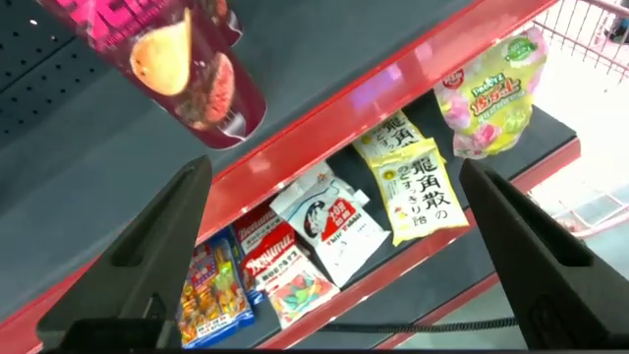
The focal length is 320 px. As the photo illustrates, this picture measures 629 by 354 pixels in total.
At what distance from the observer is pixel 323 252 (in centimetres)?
59.9

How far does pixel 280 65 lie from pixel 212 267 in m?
0.508

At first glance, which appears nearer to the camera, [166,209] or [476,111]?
[166,209]

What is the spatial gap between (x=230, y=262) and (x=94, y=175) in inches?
15.12

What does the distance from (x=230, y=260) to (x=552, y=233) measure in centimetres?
63.8

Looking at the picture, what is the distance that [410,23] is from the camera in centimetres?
24.3

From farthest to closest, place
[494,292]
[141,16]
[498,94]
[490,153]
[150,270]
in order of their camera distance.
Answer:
[494,292]
[490,153]
[498,94]
[141,16]
[150,270]

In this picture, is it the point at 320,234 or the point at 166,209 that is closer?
the point at 166,209

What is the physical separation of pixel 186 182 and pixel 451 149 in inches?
24.34

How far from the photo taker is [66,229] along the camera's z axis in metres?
0.295

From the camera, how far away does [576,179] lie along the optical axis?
0.903 meters

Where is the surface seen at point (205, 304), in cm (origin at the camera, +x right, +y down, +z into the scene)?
(-21.4, 23.4, 63.8)

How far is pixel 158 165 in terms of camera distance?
0.286 meters

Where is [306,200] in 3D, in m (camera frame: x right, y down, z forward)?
(-0.016, 0.029, 0.643)

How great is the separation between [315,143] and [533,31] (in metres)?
0.437

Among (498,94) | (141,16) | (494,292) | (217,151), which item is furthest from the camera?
(494,292)

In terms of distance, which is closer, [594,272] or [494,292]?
[594,272]

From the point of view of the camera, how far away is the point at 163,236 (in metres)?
0.087

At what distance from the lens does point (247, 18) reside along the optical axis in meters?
0.355

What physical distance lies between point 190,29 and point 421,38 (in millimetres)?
162

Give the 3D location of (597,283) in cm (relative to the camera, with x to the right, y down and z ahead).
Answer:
(6.6, 2.3, 7.5)

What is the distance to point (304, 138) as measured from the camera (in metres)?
0.249

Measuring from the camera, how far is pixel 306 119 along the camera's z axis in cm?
24.4
